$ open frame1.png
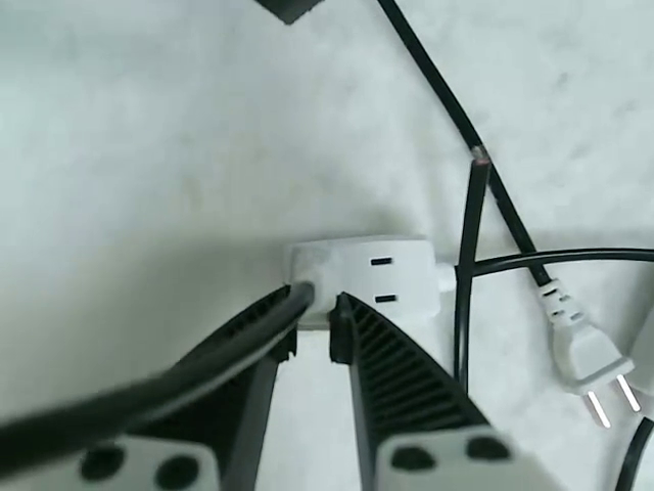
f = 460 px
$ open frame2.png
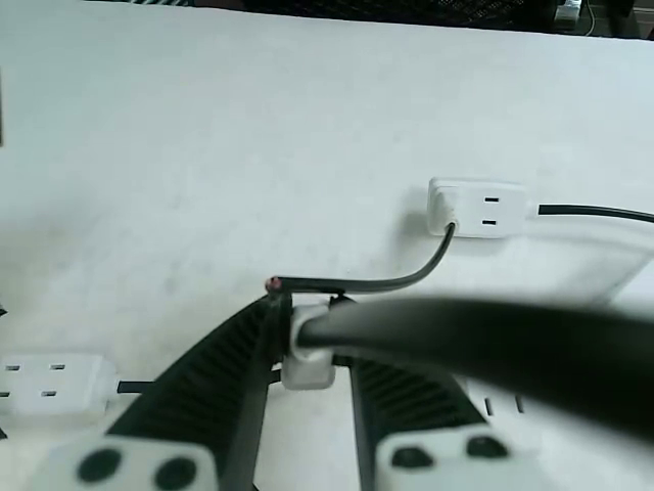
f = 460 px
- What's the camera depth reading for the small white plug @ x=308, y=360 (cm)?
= 12.0
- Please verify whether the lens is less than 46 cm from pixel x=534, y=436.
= yes
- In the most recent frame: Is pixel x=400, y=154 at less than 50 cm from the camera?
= yes
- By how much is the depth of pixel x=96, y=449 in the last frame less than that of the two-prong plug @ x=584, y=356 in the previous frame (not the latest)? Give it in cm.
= 9.5
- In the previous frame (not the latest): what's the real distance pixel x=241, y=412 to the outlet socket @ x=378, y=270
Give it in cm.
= 7.5
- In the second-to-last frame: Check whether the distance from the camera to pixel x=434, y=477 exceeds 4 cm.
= yes
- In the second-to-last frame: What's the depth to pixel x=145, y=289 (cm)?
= 16.4
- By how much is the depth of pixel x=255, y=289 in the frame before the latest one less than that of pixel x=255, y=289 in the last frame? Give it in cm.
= 9.1
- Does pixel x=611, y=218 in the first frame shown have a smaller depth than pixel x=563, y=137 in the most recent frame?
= yes
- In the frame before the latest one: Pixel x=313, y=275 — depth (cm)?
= 14.5
